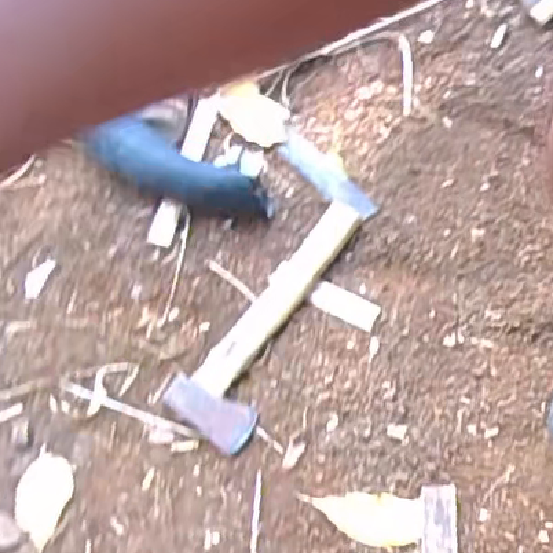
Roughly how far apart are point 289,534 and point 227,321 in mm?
236

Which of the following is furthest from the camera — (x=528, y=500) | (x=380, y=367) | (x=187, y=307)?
(x=187, y=307)

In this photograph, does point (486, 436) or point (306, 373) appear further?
point (306, 373)

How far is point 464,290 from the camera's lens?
2.475ft

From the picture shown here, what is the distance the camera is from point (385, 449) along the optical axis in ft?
2.257

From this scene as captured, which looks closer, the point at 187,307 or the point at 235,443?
the point at 235,443

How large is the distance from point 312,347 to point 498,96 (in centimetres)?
34.2

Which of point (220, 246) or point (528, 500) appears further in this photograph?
point (220, 246)

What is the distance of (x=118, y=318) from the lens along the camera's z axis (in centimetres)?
85.0

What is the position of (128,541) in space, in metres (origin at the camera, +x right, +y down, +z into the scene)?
(-0.131, 0.236, 0.711)

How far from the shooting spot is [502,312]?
71.9cm

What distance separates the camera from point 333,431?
0.712m

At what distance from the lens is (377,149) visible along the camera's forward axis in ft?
2.872

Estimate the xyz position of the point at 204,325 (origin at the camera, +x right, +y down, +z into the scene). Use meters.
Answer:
(-0.072, 0.051, 0.824)

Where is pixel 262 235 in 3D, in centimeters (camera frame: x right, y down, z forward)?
(-1.4, -4.3, 87.2)

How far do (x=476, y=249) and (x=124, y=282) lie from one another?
371 mm

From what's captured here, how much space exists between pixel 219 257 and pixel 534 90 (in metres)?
0.380

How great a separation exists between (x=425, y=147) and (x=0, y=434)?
1.713 feet

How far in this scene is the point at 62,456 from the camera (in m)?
0.773

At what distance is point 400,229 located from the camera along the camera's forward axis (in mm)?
814

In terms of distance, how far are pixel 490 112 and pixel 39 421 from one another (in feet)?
1.838

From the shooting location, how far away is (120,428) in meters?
0.777

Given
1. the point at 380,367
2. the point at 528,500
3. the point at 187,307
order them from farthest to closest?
1. the point at 187,307
2. the point at 380,367
3. the point at 528,500
